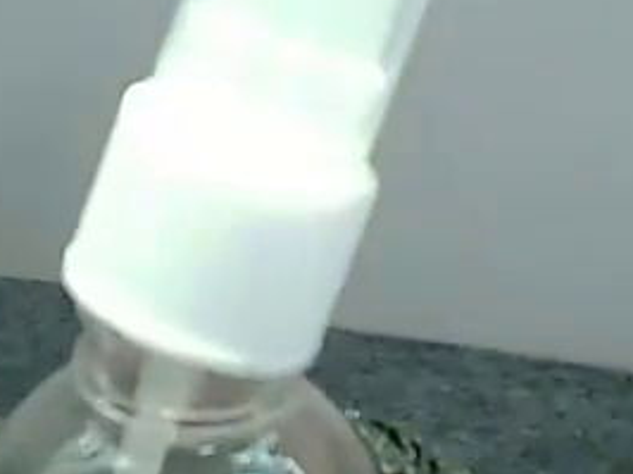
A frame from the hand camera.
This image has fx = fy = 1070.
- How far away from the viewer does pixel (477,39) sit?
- That's 23.6 centimetres.
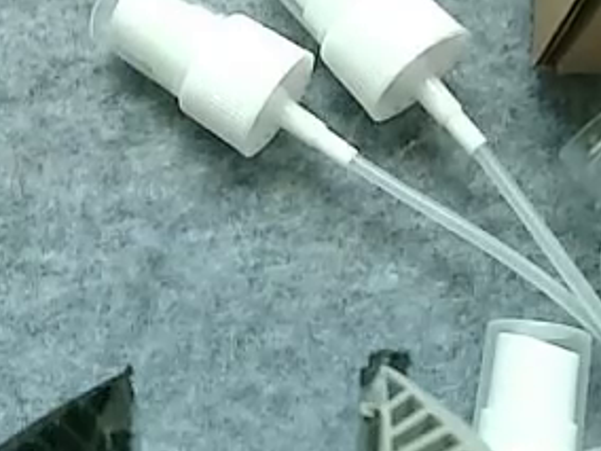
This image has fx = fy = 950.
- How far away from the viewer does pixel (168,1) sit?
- That's 18.7 centimetres.
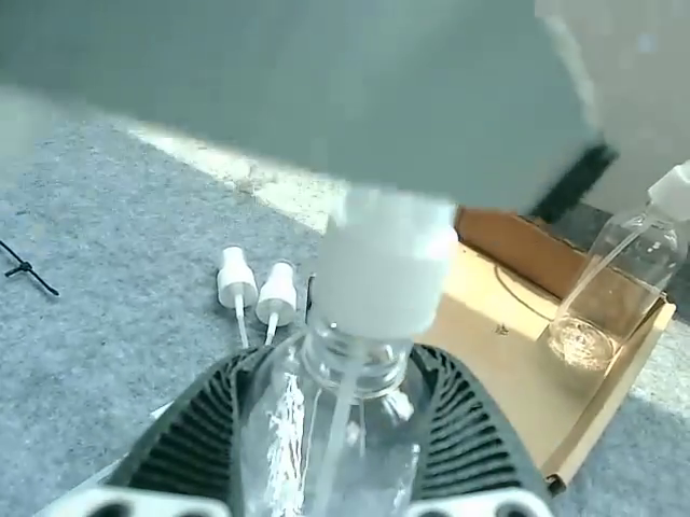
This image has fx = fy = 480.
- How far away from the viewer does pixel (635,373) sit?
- That's 24.3 centimetres.
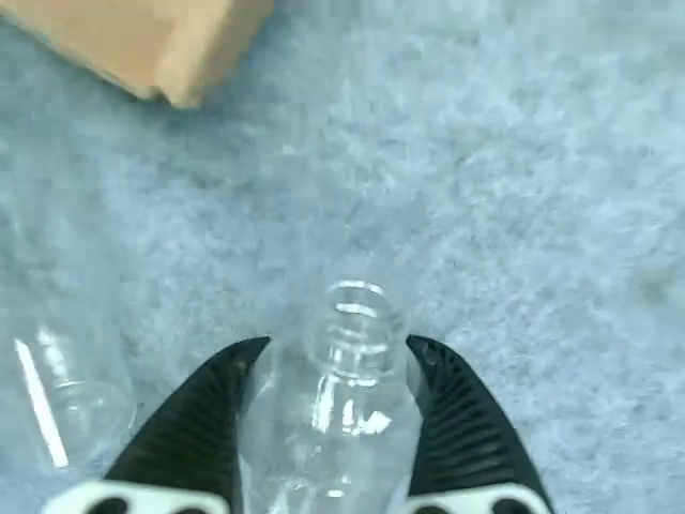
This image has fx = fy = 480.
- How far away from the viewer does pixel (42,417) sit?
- That's 17.1 centimetres.
